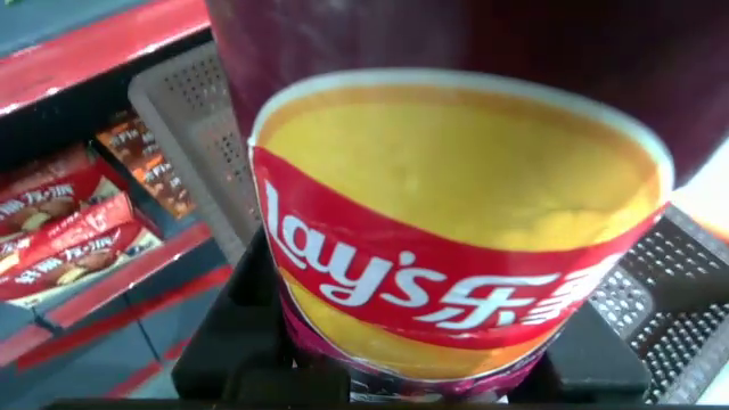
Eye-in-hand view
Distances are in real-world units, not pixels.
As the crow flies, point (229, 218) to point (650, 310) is 47.9 cm.
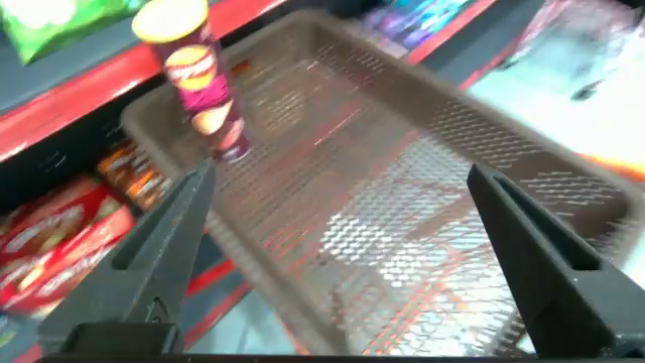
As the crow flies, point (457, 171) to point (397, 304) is 21.2 cm.
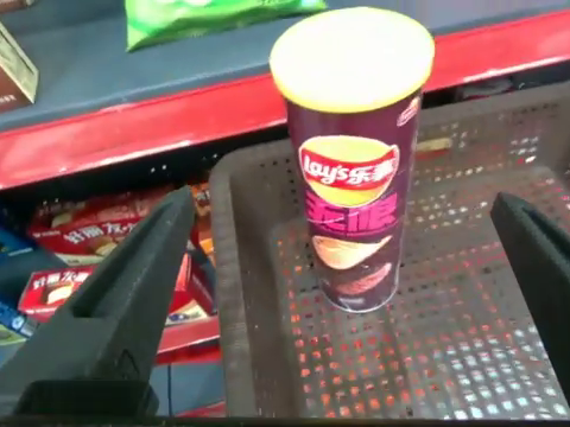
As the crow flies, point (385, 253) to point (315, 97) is 13.1 cm.
